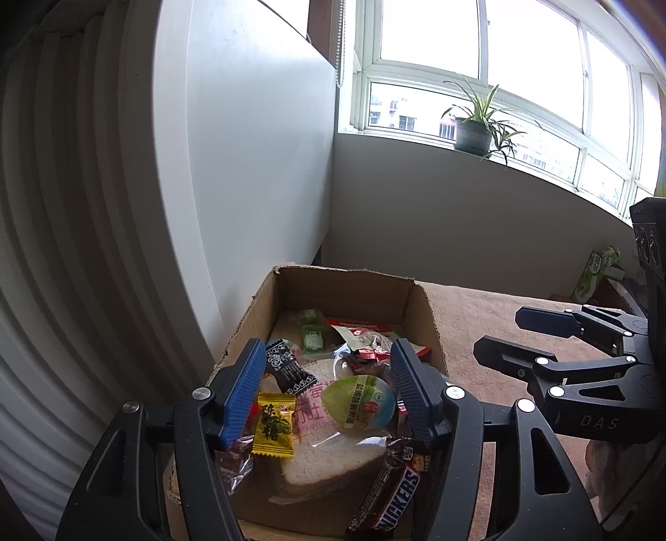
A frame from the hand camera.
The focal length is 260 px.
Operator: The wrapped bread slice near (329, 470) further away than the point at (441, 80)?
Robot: no
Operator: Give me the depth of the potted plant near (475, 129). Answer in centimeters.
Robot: 62.8 cm
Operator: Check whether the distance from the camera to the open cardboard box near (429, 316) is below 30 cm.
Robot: yes
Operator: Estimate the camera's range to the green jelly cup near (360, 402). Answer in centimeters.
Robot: 15.8 cm
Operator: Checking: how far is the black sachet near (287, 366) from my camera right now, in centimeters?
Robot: 18.9 cm
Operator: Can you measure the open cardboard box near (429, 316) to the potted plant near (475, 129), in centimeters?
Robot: 74.9 cm
